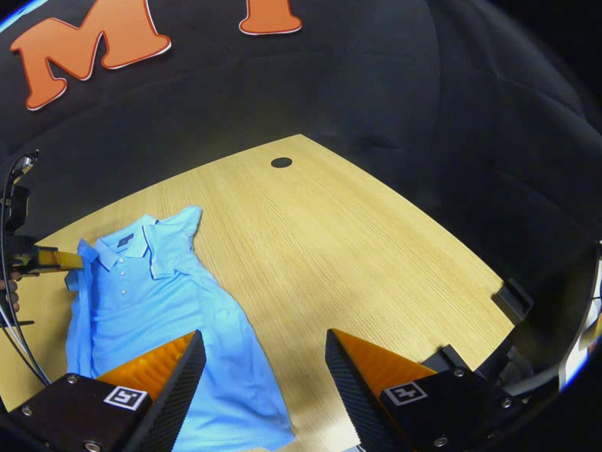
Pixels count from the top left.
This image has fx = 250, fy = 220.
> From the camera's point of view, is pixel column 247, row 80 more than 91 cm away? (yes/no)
no
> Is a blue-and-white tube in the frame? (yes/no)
no
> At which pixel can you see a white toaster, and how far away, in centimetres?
not found
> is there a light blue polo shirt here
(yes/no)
yes
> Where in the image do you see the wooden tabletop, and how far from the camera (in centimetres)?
column 348, row 254, 36.1 cm
